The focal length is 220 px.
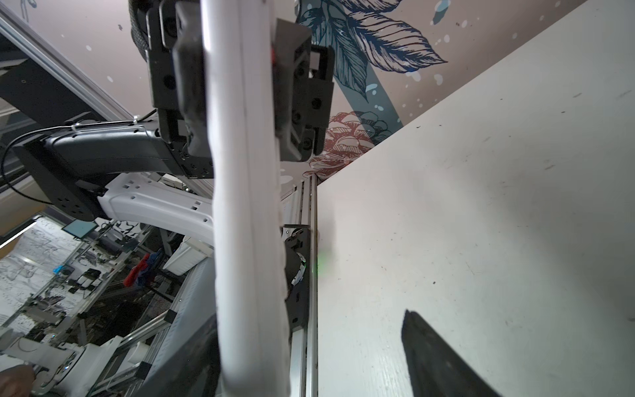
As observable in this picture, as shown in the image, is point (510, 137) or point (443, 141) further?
point (443, 141)

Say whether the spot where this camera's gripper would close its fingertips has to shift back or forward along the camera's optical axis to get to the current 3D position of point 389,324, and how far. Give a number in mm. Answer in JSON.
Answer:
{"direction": "forward", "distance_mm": 168}

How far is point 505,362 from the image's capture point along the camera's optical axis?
0.605 feet

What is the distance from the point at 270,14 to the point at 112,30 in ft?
2.216

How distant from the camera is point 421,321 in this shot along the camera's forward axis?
85 millimetres

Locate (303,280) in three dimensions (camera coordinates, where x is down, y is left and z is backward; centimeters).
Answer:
(14.0, 2.4, -39.1)

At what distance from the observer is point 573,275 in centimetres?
19.2

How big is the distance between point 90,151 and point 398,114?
0.591 metres

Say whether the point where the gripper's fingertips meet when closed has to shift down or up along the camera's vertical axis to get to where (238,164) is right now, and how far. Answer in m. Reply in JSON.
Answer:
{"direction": "up", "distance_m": 0.058}

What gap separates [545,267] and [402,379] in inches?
6.63

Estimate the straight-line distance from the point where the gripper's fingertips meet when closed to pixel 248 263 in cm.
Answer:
5.1

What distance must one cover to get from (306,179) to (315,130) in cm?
53.6

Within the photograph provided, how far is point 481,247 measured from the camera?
0.251 meters

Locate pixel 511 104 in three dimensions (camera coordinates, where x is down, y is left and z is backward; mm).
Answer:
(-136, -312, -357)

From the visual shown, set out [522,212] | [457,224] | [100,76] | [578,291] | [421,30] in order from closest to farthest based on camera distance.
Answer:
[578,291], [522,212], [457,224], [421,30], [100,76]

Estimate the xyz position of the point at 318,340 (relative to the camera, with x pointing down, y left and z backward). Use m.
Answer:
(0.189, -0.003, -0.308)

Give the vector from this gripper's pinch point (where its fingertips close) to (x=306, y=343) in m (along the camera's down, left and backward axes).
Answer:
(0.151, 0.014, -0.227)

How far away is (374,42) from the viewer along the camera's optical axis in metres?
0.497

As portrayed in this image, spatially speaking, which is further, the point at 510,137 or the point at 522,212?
the point at 510,137

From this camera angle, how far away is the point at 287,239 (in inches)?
19.98

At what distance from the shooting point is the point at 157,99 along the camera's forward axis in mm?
120

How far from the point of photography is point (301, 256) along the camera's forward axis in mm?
424

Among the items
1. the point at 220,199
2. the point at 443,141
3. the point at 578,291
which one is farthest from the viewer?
the point at 443,141

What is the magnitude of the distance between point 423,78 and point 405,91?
4.6cm

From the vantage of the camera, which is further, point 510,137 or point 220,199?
point 510,137

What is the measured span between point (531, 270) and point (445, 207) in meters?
0.117

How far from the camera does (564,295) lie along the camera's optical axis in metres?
0.188
